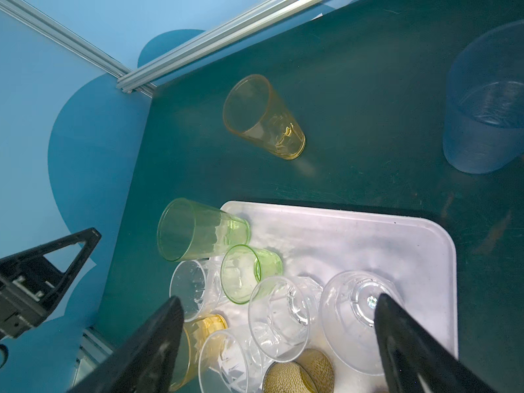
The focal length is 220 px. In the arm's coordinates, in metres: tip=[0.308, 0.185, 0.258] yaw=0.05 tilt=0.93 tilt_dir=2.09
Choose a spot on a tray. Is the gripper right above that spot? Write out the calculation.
Tray: pixel (324, 242)
Where the gripper would land: (368, 283)
Offset right in the picture ≈ -0.056 m
Offset up in the picture ≈ 0.053 m
Picture right, in the arm's axes = (cos(yaw), sin(yaw)) = (cos(0.05), sin(0.05)) = (0.999, 0.050)
Picture up, in the arm's axes = (-sin(yaw), cos(yaw)) = (-0.050, 0.999)
Move = offset right × picture right + offset up × picture up = -0.056 × (0.999, 0.050) + 0.053 × (-0.050, 0.999) = (-0.059, 0.050) m
Goal = tip + move = (0.308, 0.185) + (-0.059, 0.050) = (0.249, 0.235) m
Length of the move = √((-0.059)² + 0.050²) = 0.077 m
Lined up (within 0.02 m)? 0.077 ≥ 0.02, so no
